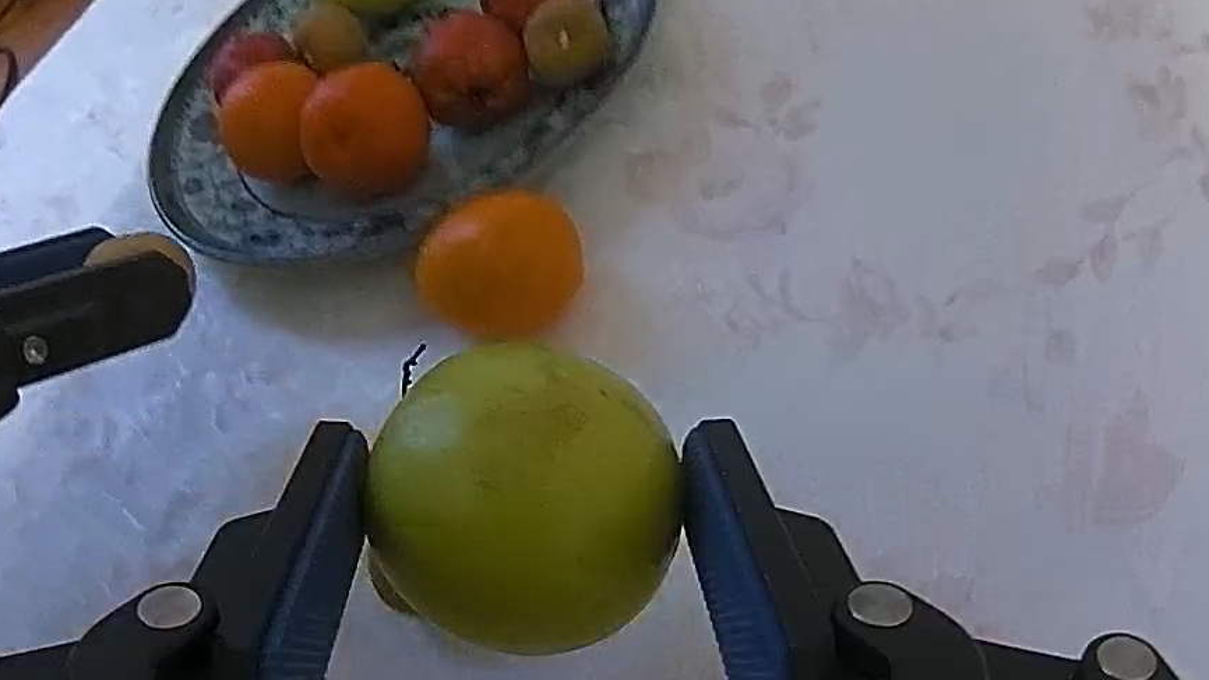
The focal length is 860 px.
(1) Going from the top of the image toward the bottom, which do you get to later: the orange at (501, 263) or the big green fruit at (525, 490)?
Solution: the big green fruit
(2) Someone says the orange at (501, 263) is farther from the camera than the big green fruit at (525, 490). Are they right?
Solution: yes
